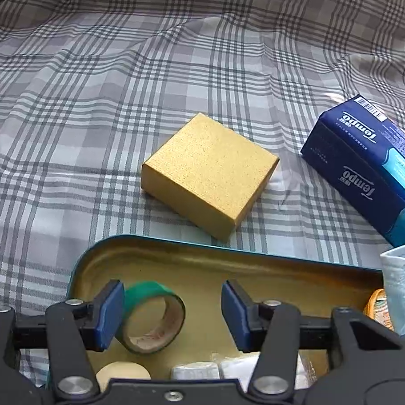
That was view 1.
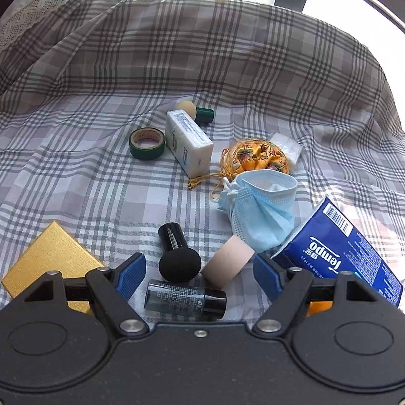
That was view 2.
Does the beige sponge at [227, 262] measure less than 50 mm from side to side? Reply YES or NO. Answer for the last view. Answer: YES
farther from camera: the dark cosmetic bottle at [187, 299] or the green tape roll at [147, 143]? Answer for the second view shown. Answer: the green tape roll
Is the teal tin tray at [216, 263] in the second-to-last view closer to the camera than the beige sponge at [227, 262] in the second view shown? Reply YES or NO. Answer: NO
